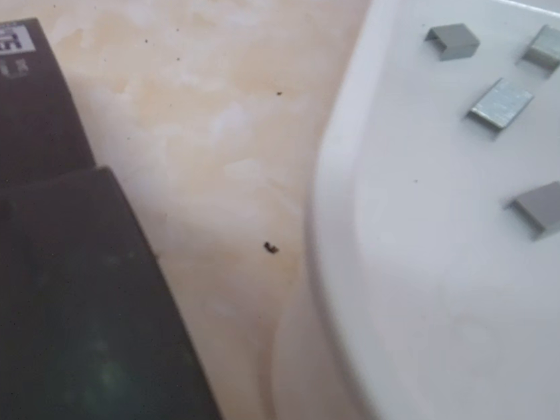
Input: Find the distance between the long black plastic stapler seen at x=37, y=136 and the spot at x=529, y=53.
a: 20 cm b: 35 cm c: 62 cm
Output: a
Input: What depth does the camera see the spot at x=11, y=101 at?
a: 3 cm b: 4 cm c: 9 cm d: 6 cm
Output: c
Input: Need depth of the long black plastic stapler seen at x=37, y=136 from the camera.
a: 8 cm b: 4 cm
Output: a
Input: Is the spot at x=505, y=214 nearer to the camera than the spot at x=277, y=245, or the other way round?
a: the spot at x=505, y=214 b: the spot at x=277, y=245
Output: b
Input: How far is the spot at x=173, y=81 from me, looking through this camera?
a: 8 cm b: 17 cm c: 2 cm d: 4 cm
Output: b
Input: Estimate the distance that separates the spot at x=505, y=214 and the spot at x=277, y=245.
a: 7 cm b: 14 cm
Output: a
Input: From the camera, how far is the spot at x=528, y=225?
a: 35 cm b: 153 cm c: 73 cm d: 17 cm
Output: d
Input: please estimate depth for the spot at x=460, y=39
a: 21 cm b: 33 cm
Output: a
